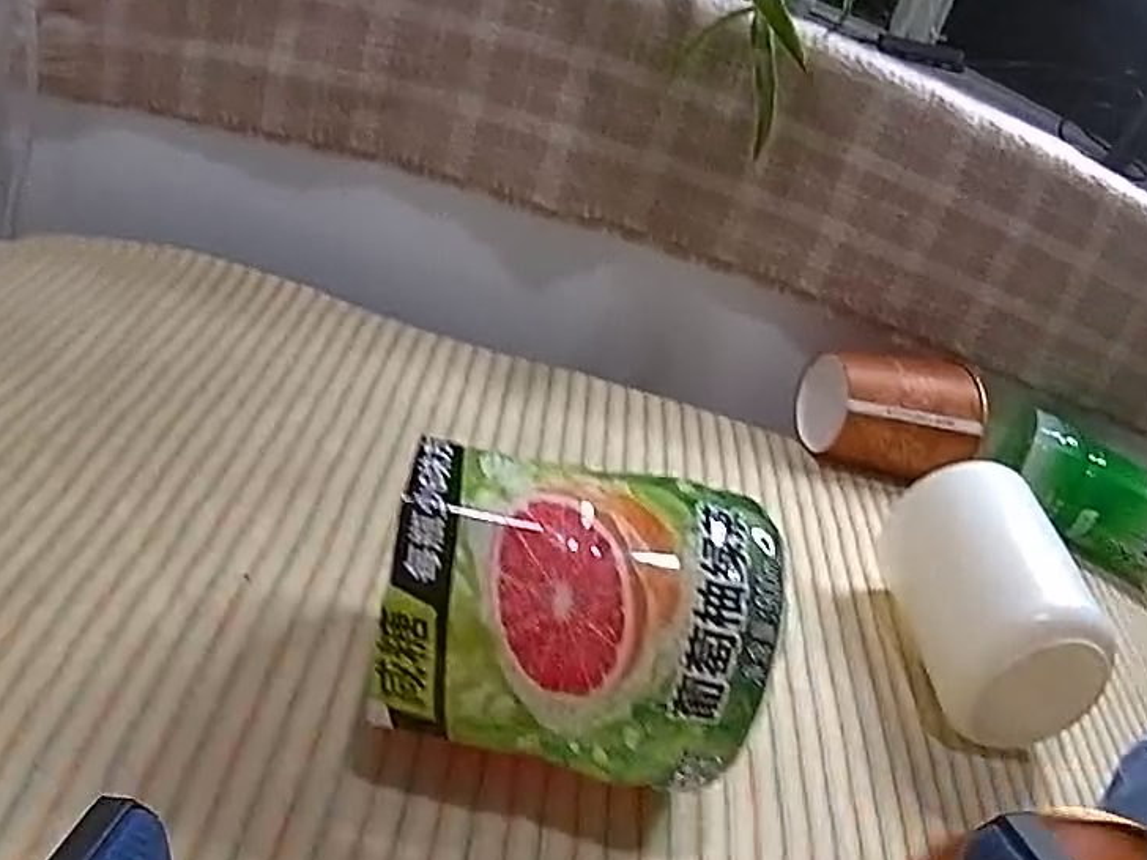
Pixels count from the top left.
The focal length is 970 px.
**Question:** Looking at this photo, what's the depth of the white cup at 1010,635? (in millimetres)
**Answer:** 302

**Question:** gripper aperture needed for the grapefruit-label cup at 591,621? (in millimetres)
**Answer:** 92

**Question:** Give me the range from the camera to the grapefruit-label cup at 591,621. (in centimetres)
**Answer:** 22.2

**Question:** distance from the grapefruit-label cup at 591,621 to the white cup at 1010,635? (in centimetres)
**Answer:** 16.6

